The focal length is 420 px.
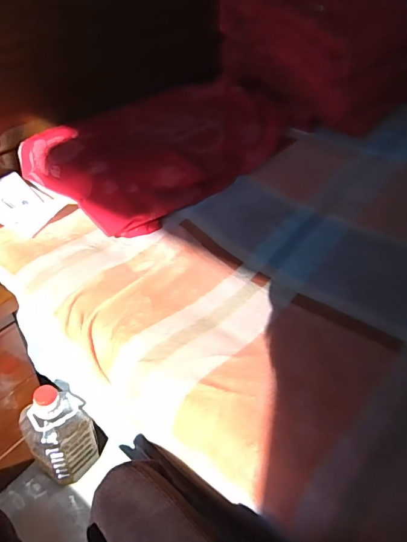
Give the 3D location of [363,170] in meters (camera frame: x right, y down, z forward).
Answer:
(0.402, -0.252, 1.063)

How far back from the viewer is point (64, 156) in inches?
34.55

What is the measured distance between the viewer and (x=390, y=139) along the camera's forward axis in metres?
1.24

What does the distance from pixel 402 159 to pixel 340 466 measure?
897mm

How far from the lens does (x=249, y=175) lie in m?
1.05

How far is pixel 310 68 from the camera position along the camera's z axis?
1.26 metres

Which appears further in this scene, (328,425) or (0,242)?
(0,242)

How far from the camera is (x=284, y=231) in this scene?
2.814ft

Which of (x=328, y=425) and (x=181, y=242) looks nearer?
(x=328, y=425)

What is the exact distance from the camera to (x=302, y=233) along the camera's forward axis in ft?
2.77

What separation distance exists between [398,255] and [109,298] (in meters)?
0.52

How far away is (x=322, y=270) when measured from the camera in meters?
0.76

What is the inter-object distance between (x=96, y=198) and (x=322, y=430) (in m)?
0.54

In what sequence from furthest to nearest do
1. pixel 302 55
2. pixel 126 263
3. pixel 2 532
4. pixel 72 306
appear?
pixel 302 55 → pixel 2 532 → pixel 126 263 → pixel 72 306

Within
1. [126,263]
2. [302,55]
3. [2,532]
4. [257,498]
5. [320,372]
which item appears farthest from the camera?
[302,55]

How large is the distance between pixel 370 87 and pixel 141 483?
119.2 centimetres

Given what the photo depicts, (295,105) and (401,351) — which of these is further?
(295,105)

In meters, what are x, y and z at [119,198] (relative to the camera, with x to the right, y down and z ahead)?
(-0.153, -0.132, 0.774)

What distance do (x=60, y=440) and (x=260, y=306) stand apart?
0.53 meters

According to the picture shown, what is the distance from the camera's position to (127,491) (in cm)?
50.5

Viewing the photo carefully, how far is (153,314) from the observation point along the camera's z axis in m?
0.67

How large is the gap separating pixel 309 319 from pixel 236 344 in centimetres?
13.1

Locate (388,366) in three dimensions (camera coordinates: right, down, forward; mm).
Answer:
(255, 131, 583)
